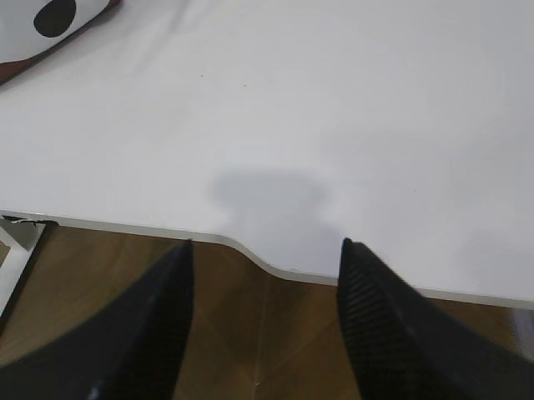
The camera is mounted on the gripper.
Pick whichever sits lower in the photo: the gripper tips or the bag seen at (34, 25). the gripper tips
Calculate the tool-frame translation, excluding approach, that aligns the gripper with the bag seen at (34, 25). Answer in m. left: 0.225; up: 0.048
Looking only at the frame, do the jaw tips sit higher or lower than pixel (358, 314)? higher
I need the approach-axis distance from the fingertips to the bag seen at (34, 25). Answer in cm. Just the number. 35.2
